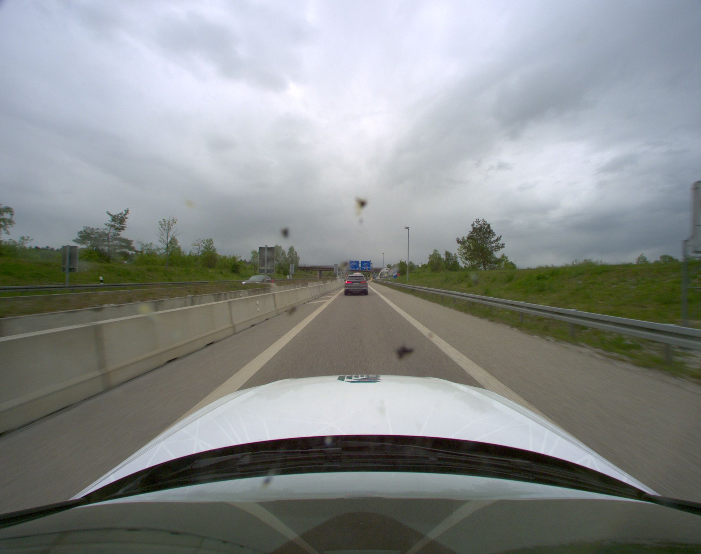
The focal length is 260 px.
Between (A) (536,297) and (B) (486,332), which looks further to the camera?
(A) (536,297)

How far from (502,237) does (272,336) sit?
120 feet

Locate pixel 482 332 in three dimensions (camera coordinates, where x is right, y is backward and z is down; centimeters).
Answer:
(337, -696, 151)

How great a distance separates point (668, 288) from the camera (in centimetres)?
962

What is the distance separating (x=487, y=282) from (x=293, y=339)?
66.9 ft

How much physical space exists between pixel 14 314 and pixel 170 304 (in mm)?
3555

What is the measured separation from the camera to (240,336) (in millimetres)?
6833

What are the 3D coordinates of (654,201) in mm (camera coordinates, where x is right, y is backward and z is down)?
(7282, -6394, -1768)

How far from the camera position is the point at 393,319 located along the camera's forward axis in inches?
364

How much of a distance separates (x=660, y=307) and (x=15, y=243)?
1833 inches

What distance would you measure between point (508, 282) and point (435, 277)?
70.3 ft

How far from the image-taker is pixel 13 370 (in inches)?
106

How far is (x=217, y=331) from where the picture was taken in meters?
6.33

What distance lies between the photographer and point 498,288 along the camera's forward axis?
18557mm

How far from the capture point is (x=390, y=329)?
7495 mm

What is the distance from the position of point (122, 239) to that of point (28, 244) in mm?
10672

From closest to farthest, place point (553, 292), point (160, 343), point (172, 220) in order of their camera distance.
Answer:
point (160, 343)
point (553, 292)
point (172, 220)

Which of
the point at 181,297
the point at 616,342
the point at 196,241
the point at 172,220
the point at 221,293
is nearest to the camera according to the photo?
the point at 616,342

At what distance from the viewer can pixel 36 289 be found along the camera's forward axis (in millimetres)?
15945

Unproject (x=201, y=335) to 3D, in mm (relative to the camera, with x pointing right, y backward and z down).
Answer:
(-3370, -5731, 1292)

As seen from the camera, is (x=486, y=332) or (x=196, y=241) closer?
(x=486, y=332)

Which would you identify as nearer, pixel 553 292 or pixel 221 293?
pixel 221 293

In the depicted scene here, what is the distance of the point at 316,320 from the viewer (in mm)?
9235
